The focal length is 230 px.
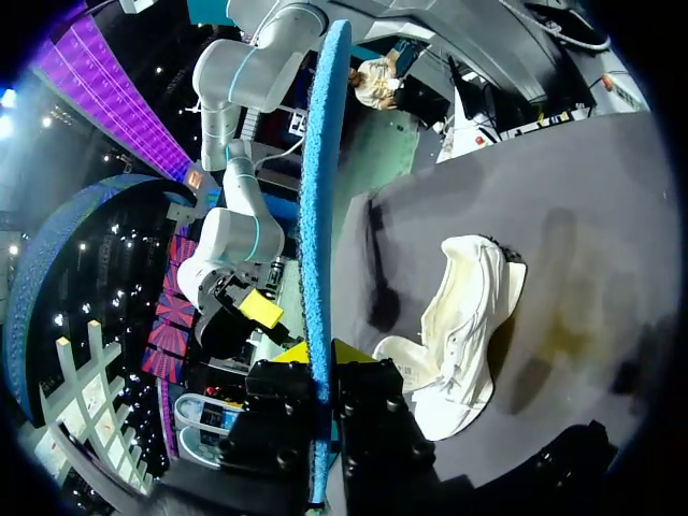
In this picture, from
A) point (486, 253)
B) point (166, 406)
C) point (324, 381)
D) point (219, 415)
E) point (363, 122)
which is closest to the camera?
point (324, 381)

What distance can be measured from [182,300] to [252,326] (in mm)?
7159

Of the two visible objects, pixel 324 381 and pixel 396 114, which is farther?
pixel 396 114

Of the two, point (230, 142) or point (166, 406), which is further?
point (166, 406)

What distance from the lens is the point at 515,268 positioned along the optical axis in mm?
224

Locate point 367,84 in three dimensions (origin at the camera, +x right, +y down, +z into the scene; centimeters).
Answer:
(30.0, -159.9, 164.7)

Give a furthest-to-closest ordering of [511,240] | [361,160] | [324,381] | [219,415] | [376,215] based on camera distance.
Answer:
1. [219,415]
2. [361,160]
3. [376,215]
4. [511,240]
5. [324,381]

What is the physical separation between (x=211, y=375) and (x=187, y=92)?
28.366ft

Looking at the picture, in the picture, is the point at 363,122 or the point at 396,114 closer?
the point at 396,114

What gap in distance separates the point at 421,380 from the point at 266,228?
395mm

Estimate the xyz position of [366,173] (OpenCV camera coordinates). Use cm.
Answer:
(44.8, -119.5, 308.6)

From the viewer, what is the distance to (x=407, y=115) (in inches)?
89.59

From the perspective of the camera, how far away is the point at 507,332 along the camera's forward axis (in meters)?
0.22

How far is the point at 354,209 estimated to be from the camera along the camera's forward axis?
0.93 metres

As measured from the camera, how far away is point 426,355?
245 millimetres

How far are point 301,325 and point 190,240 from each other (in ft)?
14.84

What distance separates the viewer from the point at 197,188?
5731mm

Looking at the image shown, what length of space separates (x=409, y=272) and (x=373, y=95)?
197.6 cm

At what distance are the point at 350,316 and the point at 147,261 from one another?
7301 mm

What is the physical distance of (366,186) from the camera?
9.754 feet

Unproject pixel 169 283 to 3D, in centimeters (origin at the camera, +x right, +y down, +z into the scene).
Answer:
(-501.5, 79.1, 555.6)

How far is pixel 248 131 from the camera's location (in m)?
5.56

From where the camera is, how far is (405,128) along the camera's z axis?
2.26 metres
